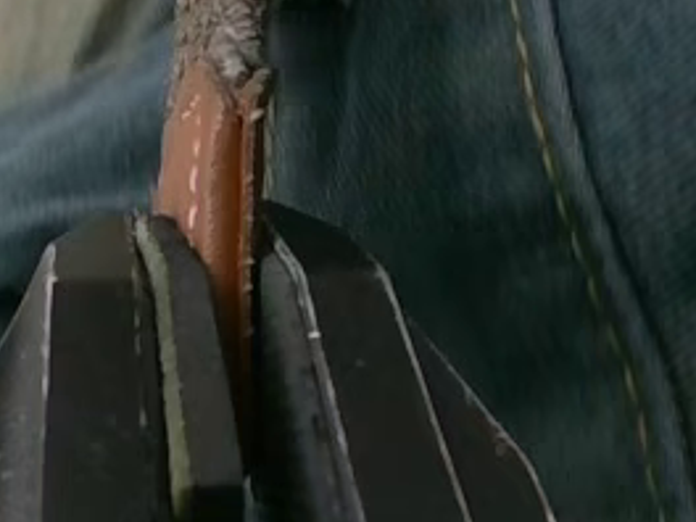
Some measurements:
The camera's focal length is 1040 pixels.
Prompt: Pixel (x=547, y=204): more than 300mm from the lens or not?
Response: no

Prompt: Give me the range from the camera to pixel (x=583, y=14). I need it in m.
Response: roughly 0.123m

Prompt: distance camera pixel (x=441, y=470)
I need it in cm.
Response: roughly 6.6cm

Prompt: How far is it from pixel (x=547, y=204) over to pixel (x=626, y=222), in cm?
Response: roughly 0.9cm

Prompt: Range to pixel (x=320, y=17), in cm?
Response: roughly 14.9cm

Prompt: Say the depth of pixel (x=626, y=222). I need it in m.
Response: roughly 0.113m

